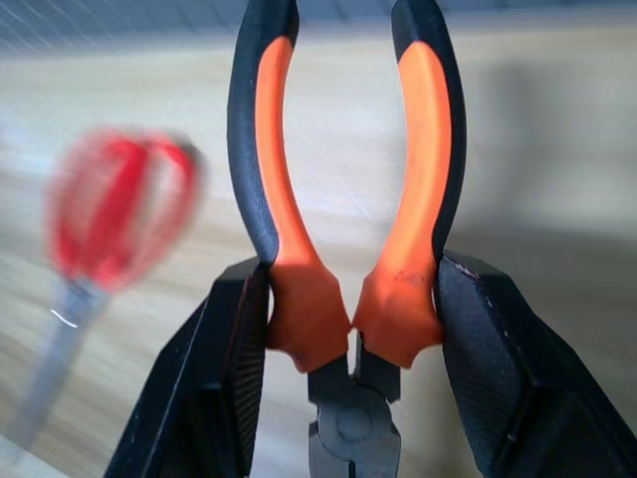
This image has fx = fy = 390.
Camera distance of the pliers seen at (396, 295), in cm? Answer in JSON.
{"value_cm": 8.4}
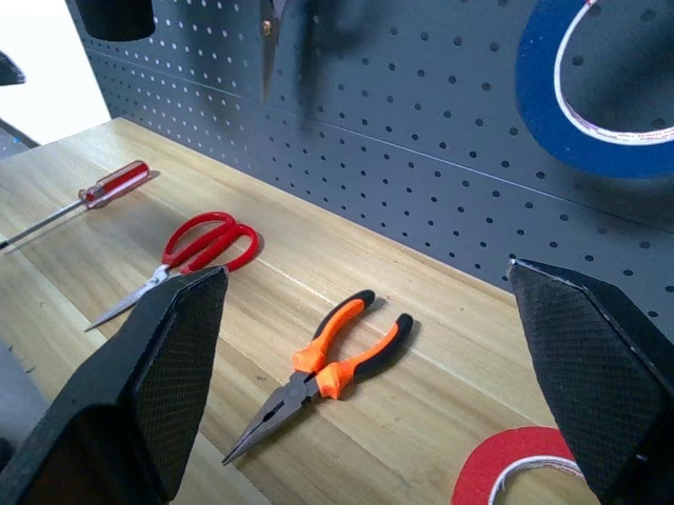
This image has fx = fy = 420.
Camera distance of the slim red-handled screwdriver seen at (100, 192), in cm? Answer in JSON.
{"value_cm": 46.9}
